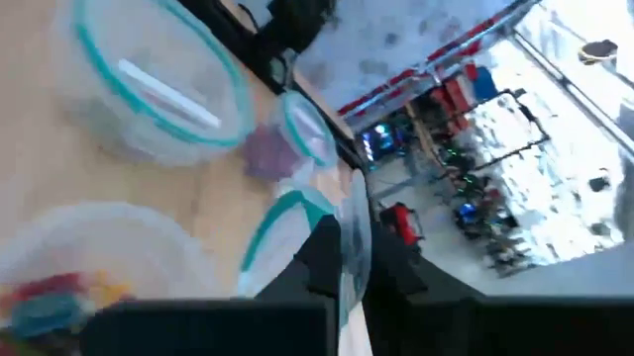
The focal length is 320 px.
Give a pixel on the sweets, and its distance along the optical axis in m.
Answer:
[59,295], 0.190 m

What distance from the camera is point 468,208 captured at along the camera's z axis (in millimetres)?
3302

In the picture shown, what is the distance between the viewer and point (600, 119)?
9.283 feet

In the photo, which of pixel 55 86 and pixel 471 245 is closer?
pixel 55 86

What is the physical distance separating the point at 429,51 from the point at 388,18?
0.769 ft

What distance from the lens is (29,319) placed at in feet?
0.57

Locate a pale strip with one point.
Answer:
(169, 94)

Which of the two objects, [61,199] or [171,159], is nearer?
[61,199]

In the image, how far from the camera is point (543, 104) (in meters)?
3.04

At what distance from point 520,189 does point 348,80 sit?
268.7 cm

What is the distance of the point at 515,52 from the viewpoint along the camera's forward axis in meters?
3.12

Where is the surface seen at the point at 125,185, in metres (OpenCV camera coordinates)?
(-0.155, 0.005, 0.258)

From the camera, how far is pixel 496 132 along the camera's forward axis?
3.17 meters

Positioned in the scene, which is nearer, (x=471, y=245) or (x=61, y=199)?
(x=61, y=199)

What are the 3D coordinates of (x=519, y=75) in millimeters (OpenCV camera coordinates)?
(1987, -1016, 3111)

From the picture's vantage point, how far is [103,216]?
0.23m

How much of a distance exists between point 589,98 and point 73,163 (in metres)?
3.79

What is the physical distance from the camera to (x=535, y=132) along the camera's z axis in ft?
10.01

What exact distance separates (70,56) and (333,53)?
38.81 inches
